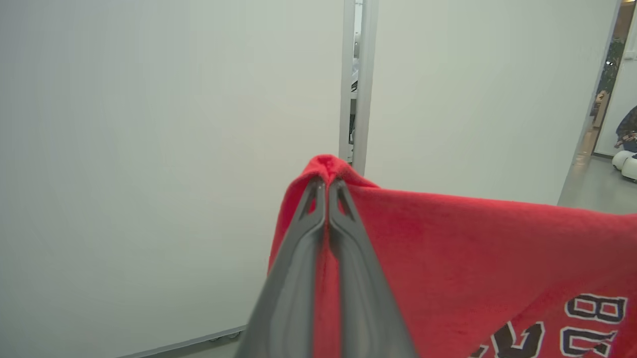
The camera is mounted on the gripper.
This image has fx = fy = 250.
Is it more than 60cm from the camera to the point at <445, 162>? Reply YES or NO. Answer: YES
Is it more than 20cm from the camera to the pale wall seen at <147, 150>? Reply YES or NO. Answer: YES
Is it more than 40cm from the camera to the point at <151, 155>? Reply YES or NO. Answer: YES
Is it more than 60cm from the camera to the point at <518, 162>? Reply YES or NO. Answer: YES
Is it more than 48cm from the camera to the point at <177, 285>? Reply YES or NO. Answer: YES
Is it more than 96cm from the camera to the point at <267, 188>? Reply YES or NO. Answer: NO
